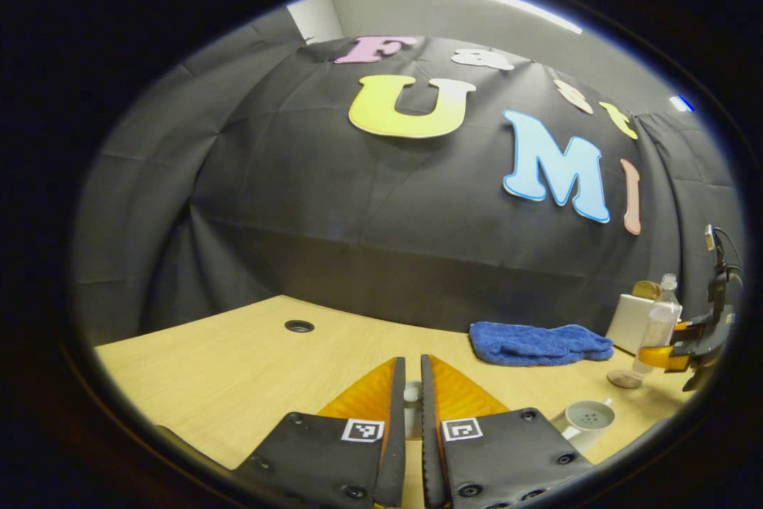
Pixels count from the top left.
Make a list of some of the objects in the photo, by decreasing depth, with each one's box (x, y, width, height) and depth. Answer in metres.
- blue letter M: [504, 110, 106, 113], 0.467 m
- yellow letter U: [349, 75, 127, 63], 0.460 m
- blue towel: [470, 322, 143, 44], 0.362 m

